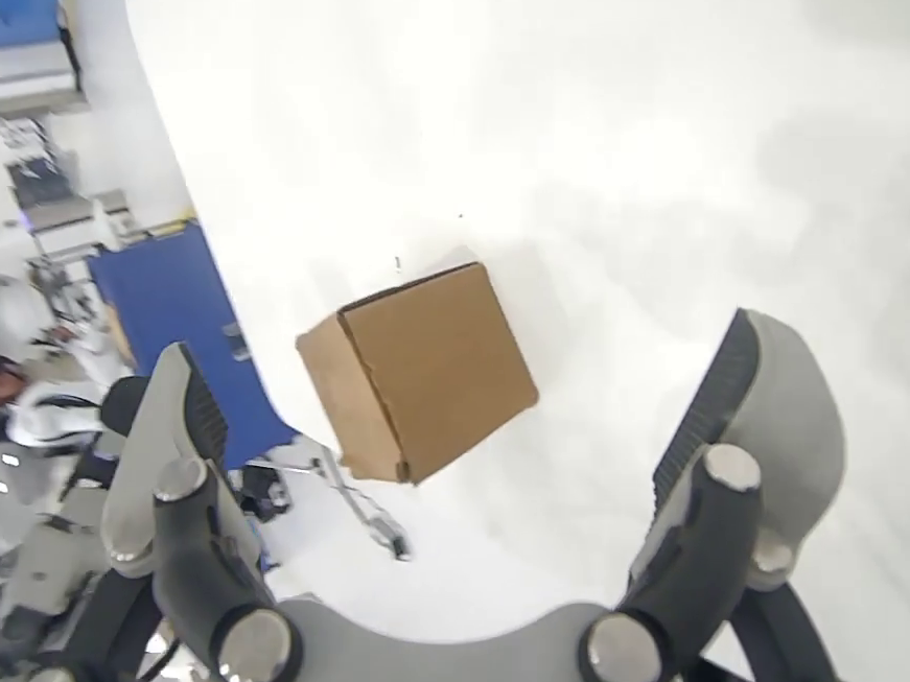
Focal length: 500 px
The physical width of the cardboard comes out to 107 millimeters.
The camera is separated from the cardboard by 230 millimeters.
